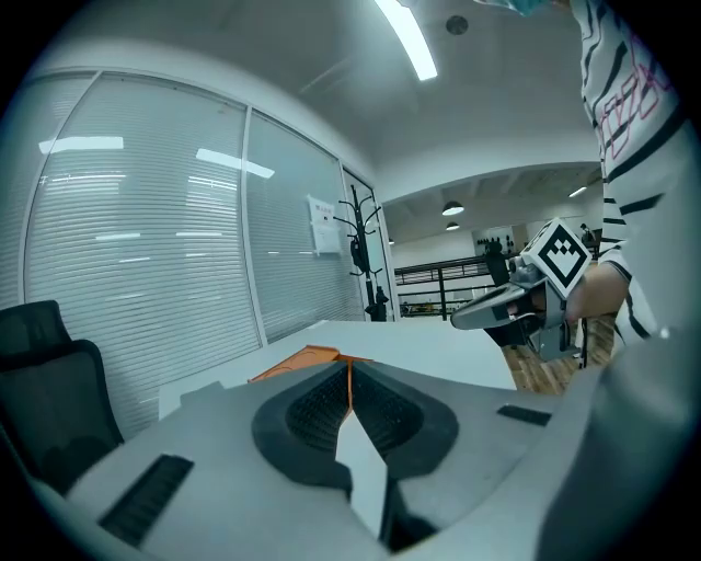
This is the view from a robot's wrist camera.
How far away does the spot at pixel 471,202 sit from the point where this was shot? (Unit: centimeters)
The distance from the camera to the spot at pixel 471,202 is 320.1 cm.
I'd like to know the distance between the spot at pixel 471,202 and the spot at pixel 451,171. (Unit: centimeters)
The straight-line distance between the spot at pixel 471,202 and the spot at pixel 451,171 is 198.9 cm.
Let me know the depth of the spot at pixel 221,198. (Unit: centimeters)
Along the camera's viewing axis, the spot at pixel 221,198 is 68.9 cm out.
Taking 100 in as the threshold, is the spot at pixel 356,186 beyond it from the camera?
nope
